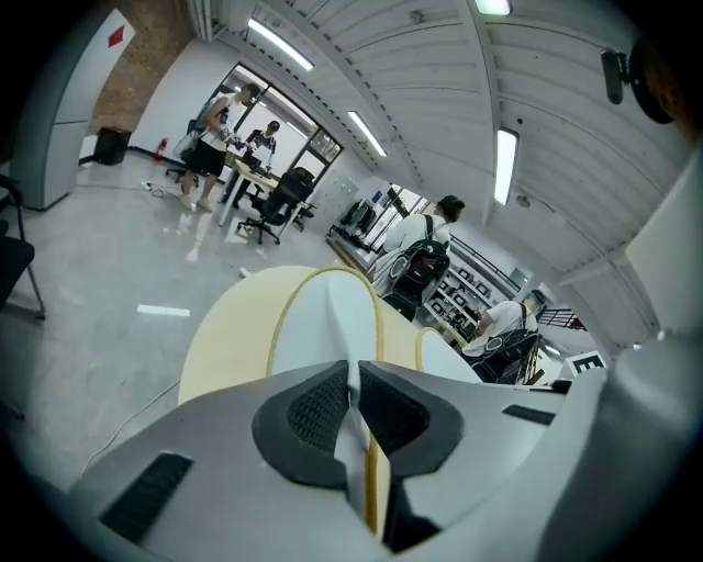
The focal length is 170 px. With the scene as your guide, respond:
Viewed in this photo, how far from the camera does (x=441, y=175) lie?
2933 mm

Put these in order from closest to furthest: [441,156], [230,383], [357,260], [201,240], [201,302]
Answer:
[230,383]
[201,302]
[201,240]
[441,156]
[357,260]

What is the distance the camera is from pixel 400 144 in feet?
9.28

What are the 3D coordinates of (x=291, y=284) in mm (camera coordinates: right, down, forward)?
(-175, 13, 462)

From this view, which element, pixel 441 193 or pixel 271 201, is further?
pixel 441 193

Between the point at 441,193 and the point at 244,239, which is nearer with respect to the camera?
the point at 244,239

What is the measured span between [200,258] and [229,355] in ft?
5.20

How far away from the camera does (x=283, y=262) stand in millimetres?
2166

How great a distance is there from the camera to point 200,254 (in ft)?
4.04

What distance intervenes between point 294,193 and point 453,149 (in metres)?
2.54

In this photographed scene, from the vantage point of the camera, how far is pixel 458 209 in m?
1.03

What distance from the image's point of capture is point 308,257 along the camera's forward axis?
9.560 feet

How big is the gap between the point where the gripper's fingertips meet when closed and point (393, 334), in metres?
0.56

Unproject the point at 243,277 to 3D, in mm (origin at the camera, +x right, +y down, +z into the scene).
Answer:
(-1053, -30, 1441)

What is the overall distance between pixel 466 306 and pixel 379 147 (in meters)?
3.60

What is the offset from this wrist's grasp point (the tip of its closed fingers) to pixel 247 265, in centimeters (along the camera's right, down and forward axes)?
(-113.3, -21.7, 150.5)

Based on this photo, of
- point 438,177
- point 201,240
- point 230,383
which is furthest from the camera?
point 438,177

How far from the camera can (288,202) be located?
79.43 inches

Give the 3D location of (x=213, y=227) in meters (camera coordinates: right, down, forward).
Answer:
(-1.701, -0.646, 1.644)

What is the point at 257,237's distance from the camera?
2.21 metres

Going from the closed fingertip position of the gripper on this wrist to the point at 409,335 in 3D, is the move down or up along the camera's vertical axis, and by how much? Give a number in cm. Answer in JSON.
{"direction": "down", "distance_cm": 19.2}

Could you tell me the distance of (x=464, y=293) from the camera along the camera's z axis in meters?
2.81

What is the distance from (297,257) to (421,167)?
336.2 centimetres

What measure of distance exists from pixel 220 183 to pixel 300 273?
13.571ft

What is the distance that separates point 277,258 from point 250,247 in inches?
14.78

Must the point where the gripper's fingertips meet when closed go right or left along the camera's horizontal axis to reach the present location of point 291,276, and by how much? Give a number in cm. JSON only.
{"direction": "left", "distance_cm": 19.8}

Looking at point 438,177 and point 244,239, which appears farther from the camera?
point 438,177
